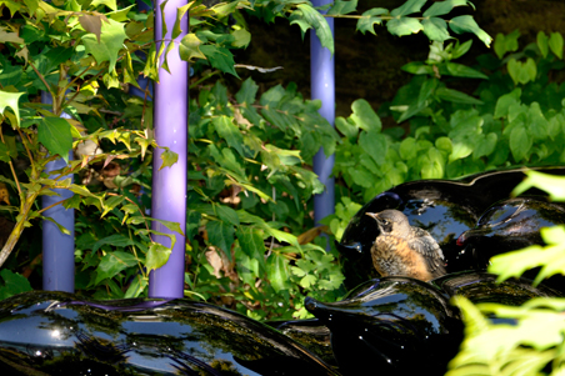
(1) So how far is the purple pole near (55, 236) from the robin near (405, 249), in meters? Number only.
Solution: 0.59
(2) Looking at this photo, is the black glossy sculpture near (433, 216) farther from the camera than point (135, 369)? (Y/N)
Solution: Y
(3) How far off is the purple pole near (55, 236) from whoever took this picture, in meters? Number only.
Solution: 1.85
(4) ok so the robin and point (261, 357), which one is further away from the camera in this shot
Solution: robin
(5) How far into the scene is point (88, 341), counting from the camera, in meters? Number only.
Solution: 1.28
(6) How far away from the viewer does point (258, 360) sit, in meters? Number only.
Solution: 1.33
